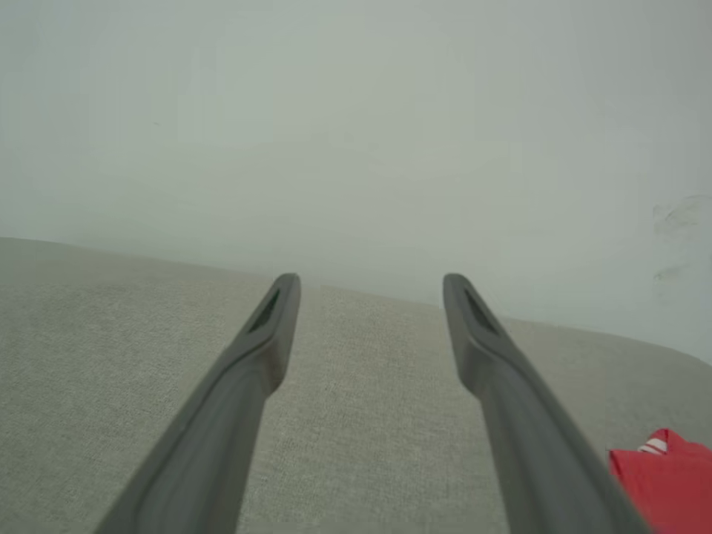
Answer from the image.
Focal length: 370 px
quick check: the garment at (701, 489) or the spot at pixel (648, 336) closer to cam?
Looks like the garment at (701, 489).
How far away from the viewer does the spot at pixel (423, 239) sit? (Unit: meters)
0.601 m or so.
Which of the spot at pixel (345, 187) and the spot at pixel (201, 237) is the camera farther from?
The spot at pixel (201, 237) is the farther one.
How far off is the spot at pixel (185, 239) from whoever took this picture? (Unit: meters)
0.715 m.
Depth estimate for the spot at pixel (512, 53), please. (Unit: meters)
Somewhere near 0.470 m.
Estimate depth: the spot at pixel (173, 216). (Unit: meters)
Somewhere near 0.698 m.
